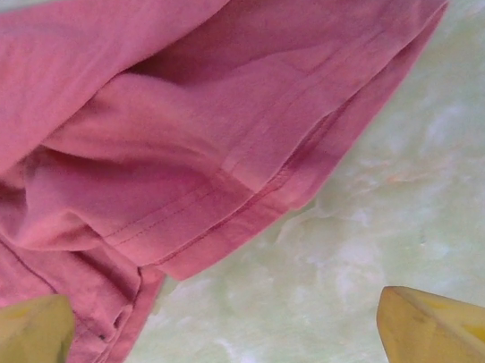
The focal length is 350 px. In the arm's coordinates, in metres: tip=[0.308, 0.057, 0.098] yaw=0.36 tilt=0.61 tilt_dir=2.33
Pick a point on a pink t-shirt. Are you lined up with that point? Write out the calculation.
Pink t-shirt: at (124, 130)
Going straight down, the gripper lands at: (269, 263)
Offset right in the image ~ -0.074 m
Offset up in the image ~ 0.071 m
Image right, in the arm's axes = (cos(yaw), sin(yaw)) = (cos(0.36), sin(0.36)) = (0.936, 0.352)
Image up, in the arm's axes = (-sin(yaw), cos(yaw)) = (-0.352, 0.936)
Move = offset right * image right + offset up * image up = -0.074 * (0.936, 0.352) + 0.071 * (-0.352, 0.936) = (-0.094, 0.040) m
New position = tip + move = (0.308, 0.057) + (-0.094, 0.040) = (0.214, 0.097) m
Length of the move = sqrt((-0.094)**2 + 0.040**2) = 0.102 m
Lined up (within 0.02 m)? 0.102 >= 0.02, so no
